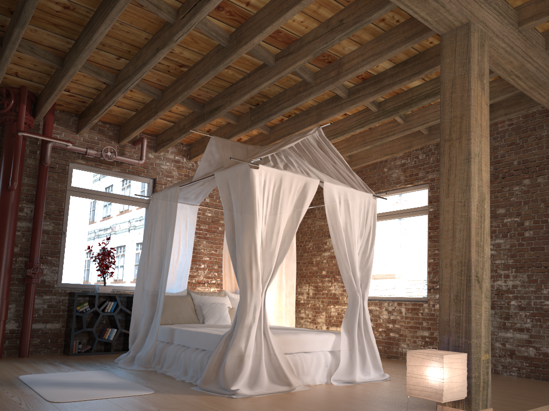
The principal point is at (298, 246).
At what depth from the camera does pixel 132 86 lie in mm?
5389

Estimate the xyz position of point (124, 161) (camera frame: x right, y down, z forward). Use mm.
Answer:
(-2507, -1225, 6802)

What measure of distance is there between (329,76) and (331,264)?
12.6 feet

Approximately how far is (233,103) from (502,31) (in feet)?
10.1

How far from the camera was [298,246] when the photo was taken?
363 inches

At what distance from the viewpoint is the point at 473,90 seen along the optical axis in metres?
3.75

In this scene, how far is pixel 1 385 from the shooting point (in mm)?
4137

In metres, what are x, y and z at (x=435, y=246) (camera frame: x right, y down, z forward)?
(2.00, 0.01, 6.87)

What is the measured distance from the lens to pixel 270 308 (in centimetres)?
693

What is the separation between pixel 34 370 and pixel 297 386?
2.84m

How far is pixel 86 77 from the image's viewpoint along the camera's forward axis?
5740 mm

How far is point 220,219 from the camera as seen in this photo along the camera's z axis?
27.0 ft

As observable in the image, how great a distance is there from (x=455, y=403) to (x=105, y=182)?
5.79m

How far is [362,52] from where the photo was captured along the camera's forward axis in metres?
5.03

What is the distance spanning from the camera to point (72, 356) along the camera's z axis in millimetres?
6205

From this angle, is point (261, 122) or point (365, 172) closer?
point (261, 122)

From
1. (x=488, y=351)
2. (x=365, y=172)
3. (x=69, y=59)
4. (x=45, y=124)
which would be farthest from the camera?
(x=365, y=172)

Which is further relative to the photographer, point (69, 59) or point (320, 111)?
point (320, 111)

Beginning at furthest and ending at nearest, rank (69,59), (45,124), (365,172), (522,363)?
(365,172) → (45,124) → (522,363) → (69,59)

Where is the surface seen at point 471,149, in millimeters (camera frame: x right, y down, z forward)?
(1346, -758, 3677)

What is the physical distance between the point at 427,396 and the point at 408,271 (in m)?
4.11

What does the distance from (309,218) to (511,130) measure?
400 centimetres

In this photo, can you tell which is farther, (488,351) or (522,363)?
(522,363)
